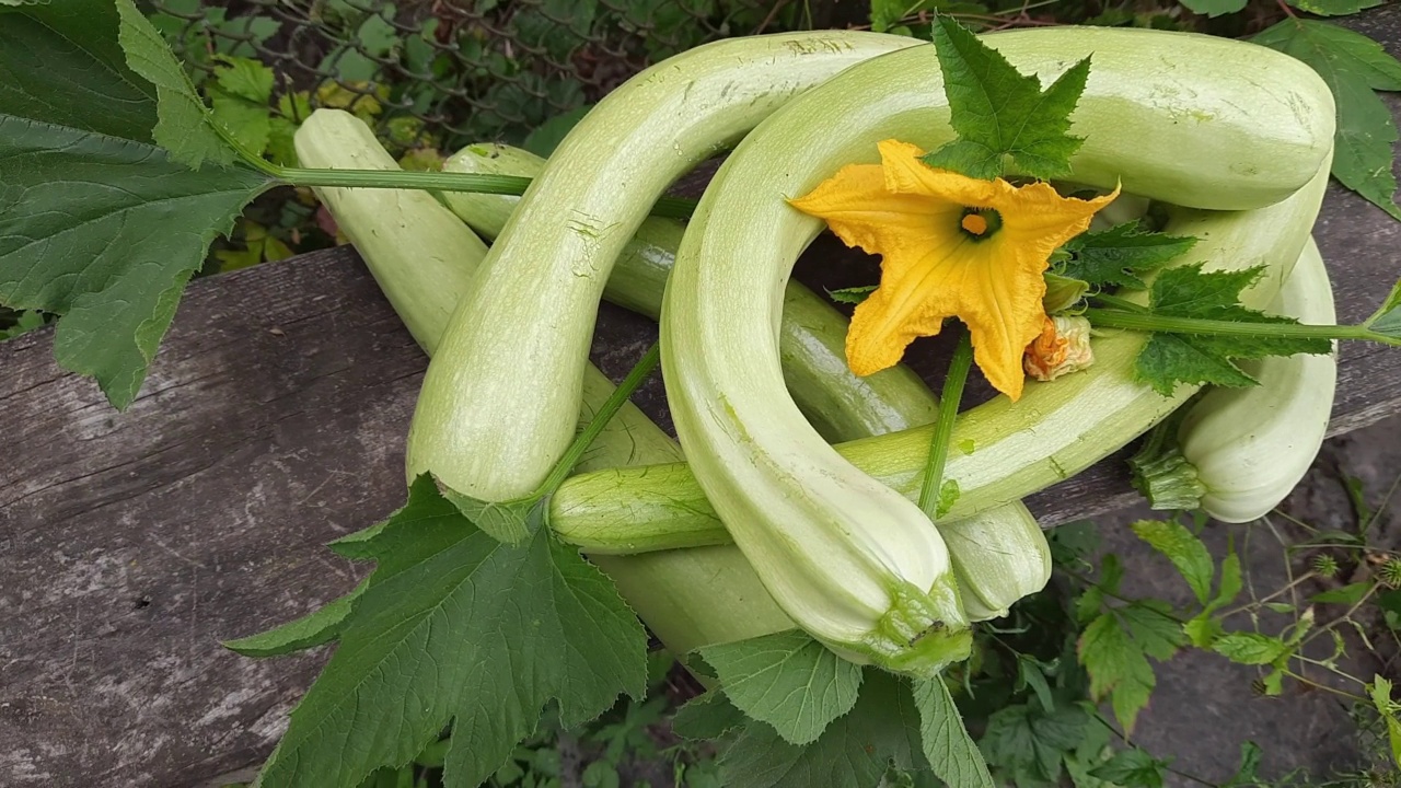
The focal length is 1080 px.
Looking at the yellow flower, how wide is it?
0.119 m
